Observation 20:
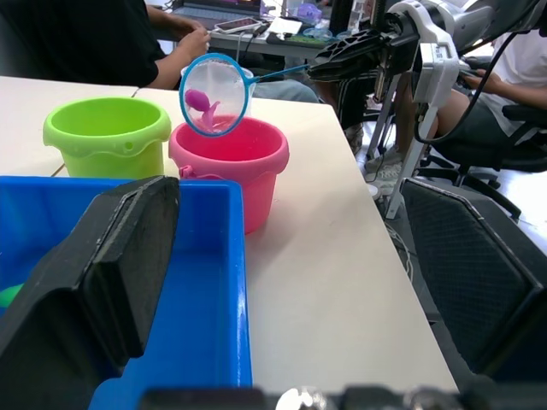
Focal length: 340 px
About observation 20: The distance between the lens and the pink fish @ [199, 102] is 30.5 cm.
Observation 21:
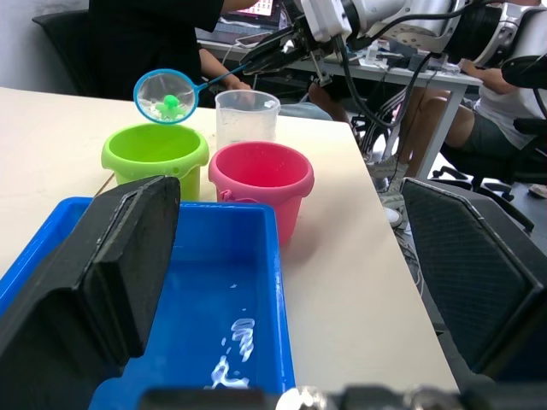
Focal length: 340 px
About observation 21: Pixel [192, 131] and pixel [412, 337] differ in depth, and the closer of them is pixel [412, 337].
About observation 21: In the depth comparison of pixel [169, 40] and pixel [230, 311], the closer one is pixel [230, 311].
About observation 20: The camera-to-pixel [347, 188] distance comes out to 39.9 cm.
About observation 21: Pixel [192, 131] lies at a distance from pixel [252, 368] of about 25.7 cm.
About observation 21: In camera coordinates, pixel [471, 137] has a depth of 124.6 cm.
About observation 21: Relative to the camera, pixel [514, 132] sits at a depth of 120.7 cm.
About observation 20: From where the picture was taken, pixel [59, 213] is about 25.9 cm away.
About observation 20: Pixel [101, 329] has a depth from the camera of 5.9 cm.
